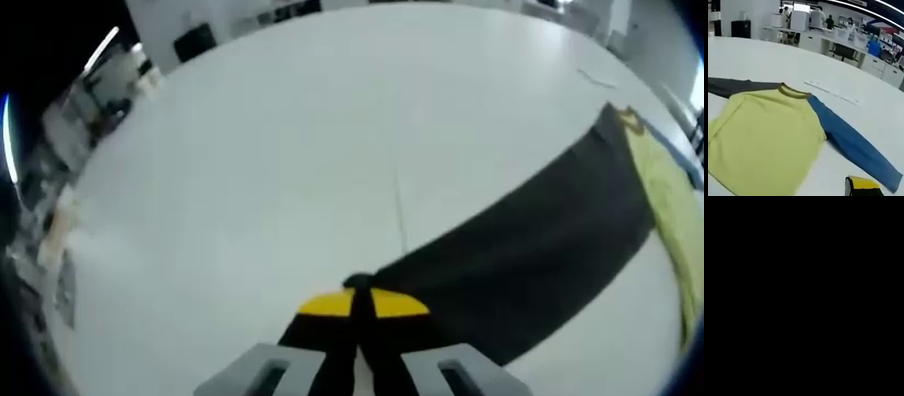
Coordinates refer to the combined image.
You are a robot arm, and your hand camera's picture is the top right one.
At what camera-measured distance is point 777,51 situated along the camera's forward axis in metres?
0.994

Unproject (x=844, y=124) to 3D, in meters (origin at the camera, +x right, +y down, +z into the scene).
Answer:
(0.132, 0.082, 0.459)

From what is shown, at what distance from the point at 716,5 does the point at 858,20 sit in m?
5.534

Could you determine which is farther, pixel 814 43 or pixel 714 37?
pixel 814 43

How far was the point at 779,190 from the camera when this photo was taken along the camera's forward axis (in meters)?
0.232

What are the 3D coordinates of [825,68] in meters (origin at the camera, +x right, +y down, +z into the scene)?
(0.130, -0.186, 0.879)

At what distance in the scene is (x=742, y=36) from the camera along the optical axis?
8.224ft

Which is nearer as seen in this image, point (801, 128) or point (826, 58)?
point (801, 128)

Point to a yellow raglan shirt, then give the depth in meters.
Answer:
(759, 144), 0.314 meters

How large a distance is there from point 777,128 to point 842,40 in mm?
2339

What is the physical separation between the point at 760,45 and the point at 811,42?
151.3 cm

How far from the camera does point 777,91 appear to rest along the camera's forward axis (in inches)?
20.78

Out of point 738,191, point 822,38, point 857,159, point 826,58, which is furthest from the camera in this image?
point 822,38

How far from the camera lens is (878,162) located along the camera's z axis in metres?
0.357

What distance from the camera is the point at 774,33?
3202mm

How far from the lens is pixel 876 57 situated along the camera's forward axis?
2126 mm

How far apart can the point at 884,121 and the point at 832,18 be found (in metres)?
6.581

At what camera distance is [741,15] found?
244.2 cm
